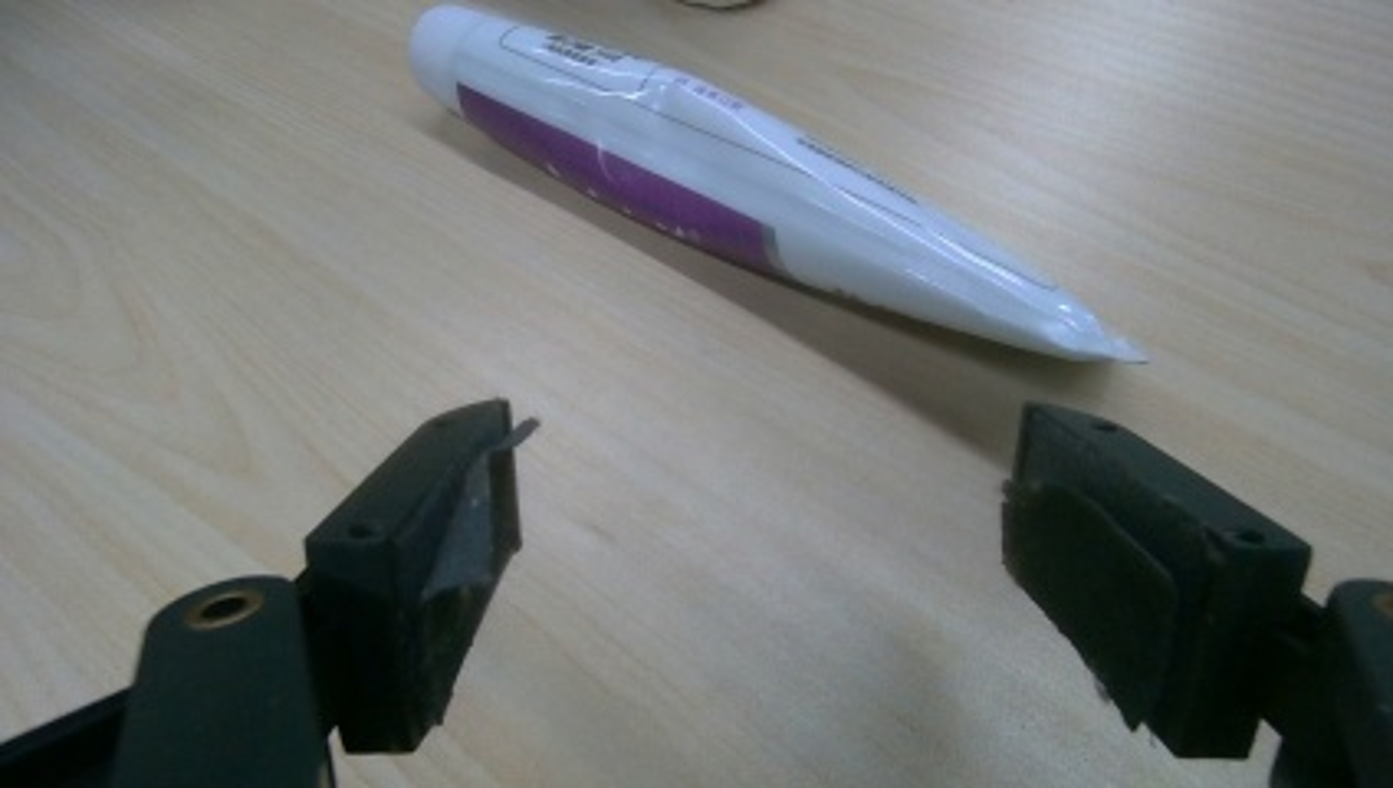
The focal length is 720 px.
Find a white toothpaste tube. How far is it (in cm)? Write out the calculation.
Position in the image: (665, 146)
Edge pixels: (743, 264), (807, 135)
Size in pixels = √((807 − 743)² + (264 − 135)²) = 144 px
Physical size ≈ 3.2 cm
Distance from the camera = focal length × physical size ÷ size in pixels = 720 × 3.2 ÷ 144 = 16.0 cm
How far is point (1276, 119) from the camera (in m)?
0.201
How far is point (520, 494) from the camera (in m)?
0.150
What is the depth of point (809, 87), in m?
0.218
